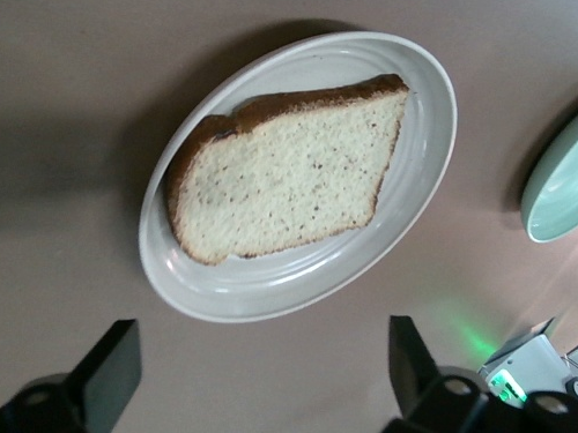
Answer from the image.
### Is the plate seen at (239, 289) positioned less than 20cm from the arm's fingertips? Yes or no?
Yes.

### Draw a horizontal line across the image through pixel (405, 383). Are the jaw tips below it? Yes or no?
No.

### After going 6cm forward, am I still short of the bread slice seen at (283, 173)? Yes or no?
Yes.

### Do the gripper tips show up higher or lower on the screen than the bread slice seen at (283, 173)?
Lower.

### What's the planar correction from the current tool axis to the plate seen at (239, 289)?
Left: 2.6cm, then down: 3.1cm.

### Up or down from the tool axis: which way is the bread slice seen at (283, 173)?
Up.

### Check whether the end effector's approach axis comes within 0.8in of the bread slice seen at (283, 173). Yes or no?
No.

